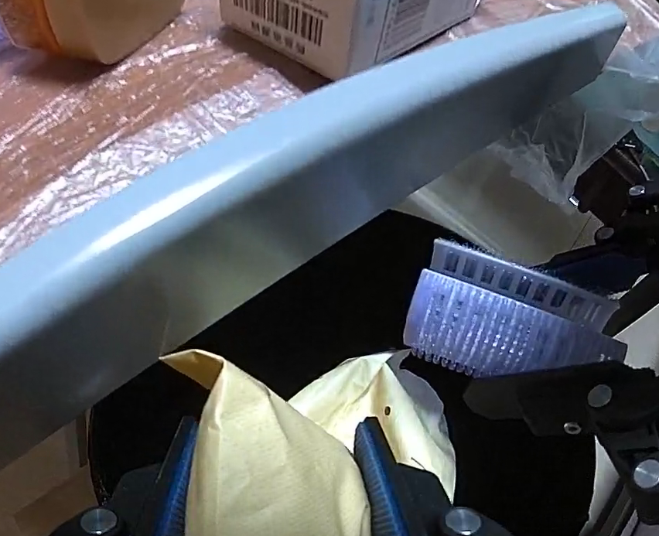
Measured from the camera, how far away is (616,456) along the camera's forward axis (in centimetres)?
9.6

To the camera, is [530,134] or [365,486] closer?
[365,486]

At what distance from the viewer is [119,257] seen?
0.060 metres

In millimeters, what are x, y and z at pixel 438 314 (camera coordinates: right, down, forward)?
(33, 13, 141)

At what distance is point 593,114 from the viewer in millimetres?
367

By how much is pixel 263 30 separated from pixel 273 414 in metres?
0.097

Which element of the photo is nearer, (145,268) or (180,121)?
(145,268)

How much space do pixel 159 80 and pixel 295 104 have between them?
51mm

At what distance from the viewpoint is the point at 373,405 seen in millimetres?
138

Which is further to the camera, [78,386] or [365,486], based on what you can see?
[365,486]

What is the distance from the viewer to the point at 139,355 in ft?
0.260

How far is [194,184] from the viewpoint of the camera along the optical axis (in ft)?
0.218

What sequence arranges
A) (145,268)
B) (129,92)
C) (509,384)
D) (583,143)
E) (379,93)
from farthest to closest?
(583,143) > (509,384) > (129,92) > (379,93) > (145,268)

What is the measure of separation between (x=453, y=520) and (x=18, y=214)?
0.104m

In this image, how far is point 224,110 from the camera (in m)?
0.104

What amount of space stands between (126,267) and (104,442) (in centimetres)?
14.7

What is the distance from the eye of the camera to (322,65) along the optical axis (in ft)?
0.369

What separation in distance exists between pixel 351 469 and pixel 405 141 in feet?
0.229

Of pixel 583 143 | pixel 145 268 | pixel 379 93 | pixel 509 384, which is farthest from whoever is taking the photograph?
pixel 583 143

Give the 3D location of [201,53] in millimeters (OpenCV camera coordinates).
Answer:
(-33, -58, 115)

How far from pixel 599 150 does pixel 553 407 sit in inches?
14.12

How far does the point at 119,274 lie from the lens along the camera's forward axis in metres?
0.061

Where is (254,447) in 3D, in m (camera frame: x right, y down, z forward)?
(-0.013, 0.033, 0.082)
